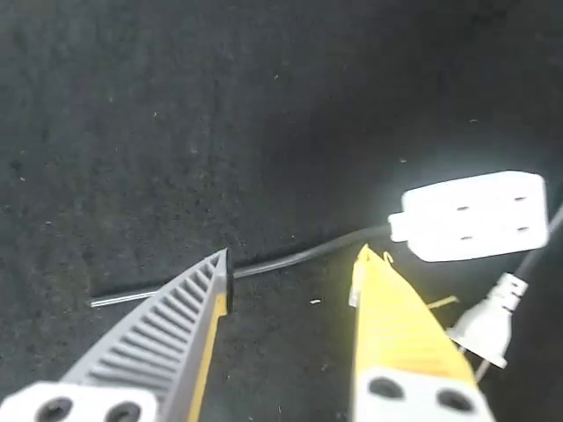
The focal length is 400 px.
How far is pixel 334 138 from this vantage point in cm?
16.7

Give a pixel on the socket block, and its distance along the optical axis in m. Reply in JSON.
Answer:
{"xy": [471, 215], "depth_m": 0.146}

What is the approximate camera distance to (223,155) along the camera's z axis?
167mm

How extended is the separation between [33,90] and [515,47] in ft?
0.646

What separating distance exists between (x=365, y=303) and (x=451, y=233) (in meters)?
0.067

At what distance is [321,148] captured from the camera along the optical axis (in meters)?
0.168

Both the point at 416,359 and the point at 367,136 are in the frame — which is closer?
the point at 416,359

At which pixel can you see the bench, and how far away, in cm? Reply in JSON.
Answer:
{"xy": [133, 105], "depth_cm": 16.4}

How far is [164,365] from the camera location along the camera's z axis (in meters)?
0.081

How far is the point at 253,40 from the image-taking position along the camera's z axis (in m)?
0.162

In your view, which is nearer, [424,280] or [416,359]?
[416,359]

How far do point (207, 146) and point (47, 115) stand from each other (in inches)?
2.58

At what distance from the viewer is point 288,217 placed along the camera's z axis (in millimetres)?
171

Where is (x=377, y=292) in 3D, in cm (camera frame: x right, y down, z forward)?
(2.8, 2.3, 10.4)

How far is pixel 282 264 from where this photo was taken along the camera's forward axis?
0.570ft

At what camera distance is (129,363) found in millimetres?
81

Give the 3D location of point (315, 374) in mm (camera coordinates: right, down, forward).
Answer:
(20, 77, 181)

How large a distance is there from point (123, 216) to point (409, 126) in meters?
0.126
